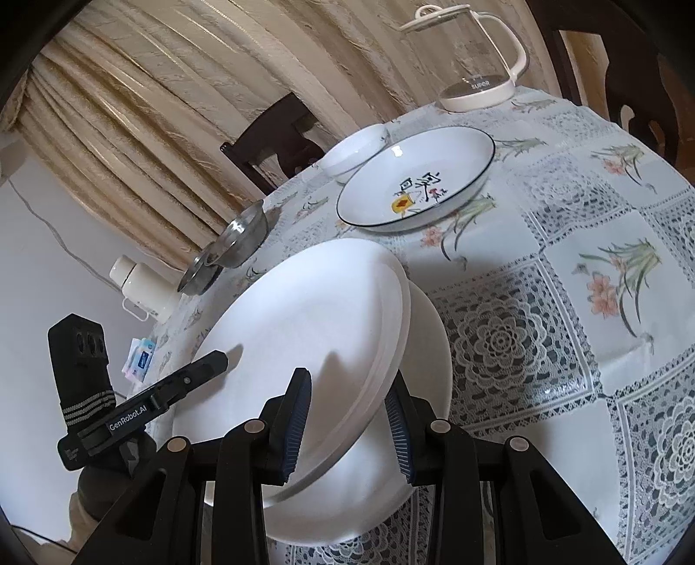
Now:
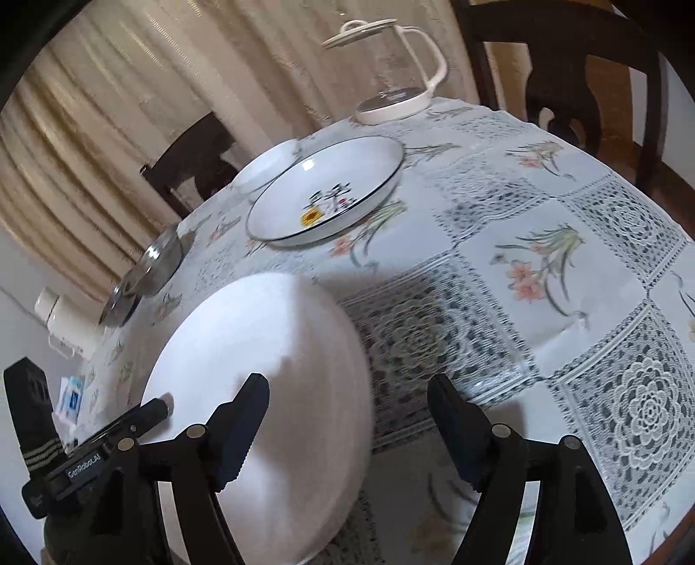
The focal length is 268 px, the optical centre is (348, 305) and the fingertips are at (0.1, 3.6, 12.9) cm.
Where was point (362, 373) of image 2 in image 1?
[444, 365]
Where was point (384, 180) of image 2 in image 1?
[477, 174]
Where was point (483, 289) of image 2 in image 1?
[563, 297]
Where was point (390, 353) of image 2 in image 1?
[472, 349]
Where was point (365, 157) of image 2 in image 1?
[455, 148]
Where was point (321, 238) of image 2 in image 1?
[412, 228]
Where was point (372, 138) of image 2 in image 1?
[461, 128]
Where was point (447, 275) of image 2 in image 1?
[531, 279]
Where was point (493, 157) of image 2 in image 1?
[578, 158]
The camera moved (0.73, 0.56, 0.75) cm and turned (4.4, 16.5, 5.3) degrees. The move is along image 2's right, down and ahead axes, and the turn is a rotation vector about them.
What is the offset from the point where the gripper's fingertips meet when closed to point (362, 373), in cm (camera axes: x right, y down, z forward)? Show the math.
In image 1: (444, 365)
Lens distortion: too large to triangulate
Estimated depth ≈ 11.1 cm
Right of the camera = (x - centre x) · depth / focal length = (362 - 348) · 11.1 / 268 = 0.6 cm
Down from the camera = (y - centre y) · depth / focal length = (373 - 305) · 11.1 / 268 = 2.8 cm
Offset = (right, down, depth) - fingertips = (0.6, 2.8, 11.1) - (0.1, 3.6, 12.9) = (0.5, -0.8, -1.8) cm
Between the fingers? maybe
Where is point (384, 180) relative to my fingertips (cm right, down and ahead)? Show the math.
In image 1: (477, 174)
Lens distortion: too large to triangulate
Estimated depth ≈ 24.3 cm
Right of the camera ≈ 3.5 cm
Down from the camera ≈ -12.4 cm
Offset = (right, down, depth) - fingertips = (3.5, -12.4, 24.3) - (0.1, 3.6, 12.9) = (3.4, -16.0, 11.4) cm
Between the fingers? no
